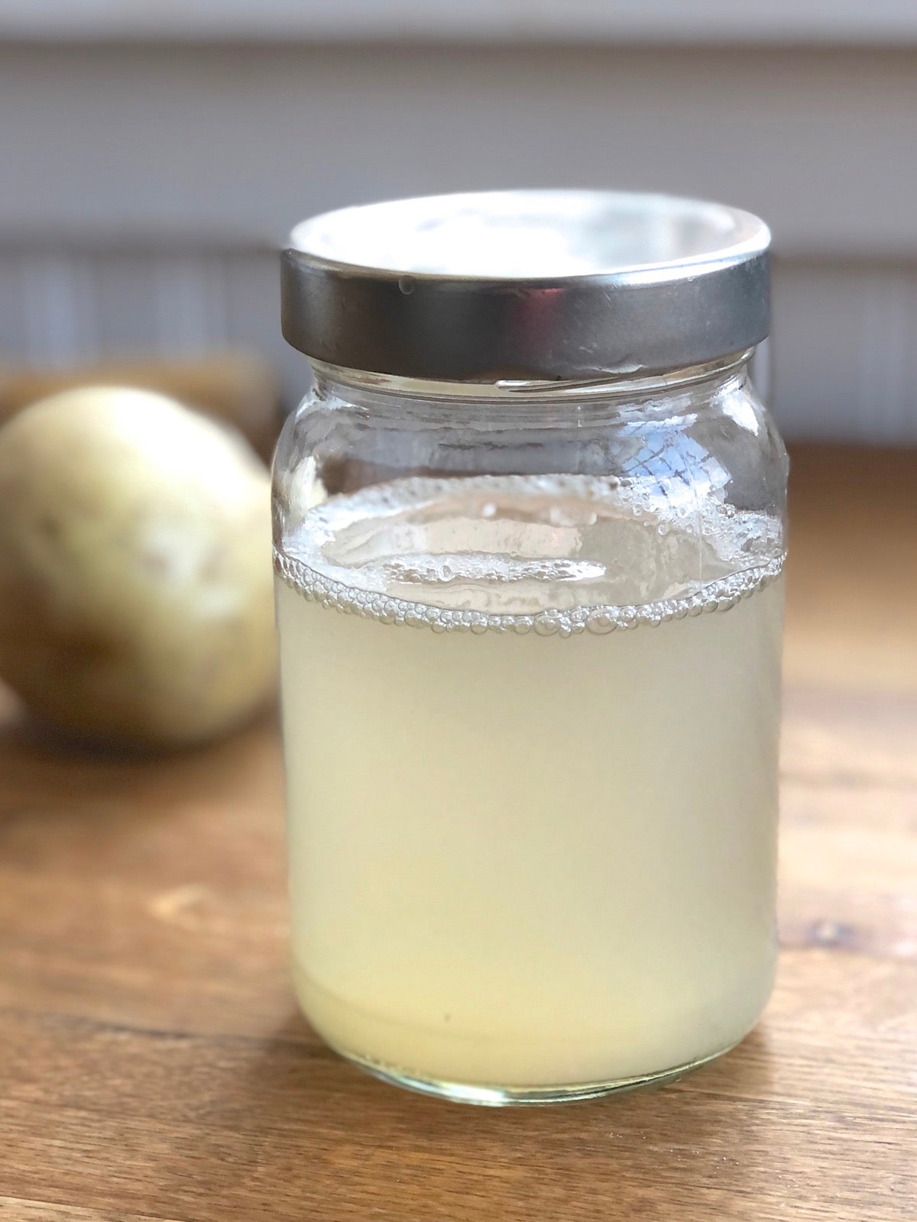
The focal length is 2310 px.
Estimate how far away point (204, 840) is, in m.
0.49
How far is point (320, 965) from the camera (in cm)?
40.3
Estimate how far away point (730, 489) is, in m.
0.39
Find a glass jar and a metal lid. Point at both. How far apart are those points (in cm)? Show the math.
Glass jar: pixel (531, 638), depth: about 36.7 cm
Metal lid: pixel (527, 286), depth: about 34.6 cm
Gap across the image: about 5.3 cm
Depth gap = 36.7 - 34.6 = 2.1 cm
Straight-line distance = sqrt(gap across the image^2 + depth gap^2) = sqrt(5.3^2 + 2.1^2) = 5.7 cm
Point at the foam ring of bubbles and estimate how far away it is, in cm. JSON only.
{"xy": [523, 625], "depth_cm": 36.7}
